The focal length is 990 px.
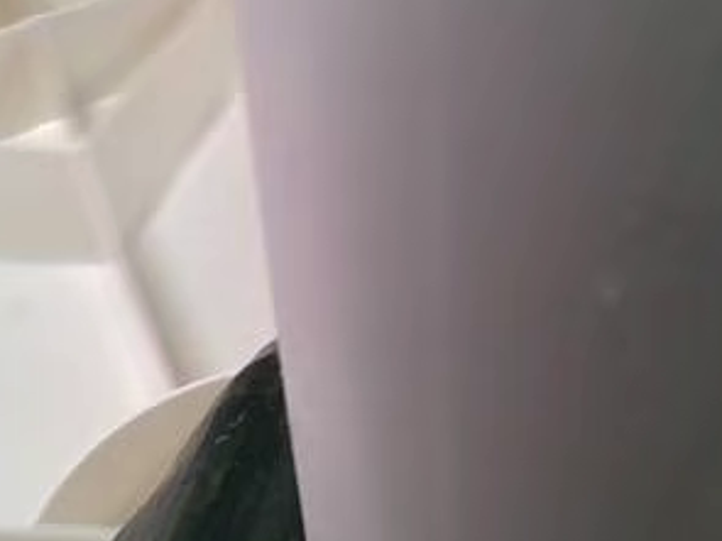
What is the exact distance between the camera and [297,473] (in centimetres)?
6.1

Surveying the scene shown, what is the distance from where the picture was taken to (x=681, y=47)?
1.78 inches

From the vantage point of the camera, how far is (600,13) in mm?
45

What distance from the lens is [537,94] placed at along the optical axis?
0.05m

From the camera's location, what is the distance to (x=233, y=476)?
6.5 centimetres
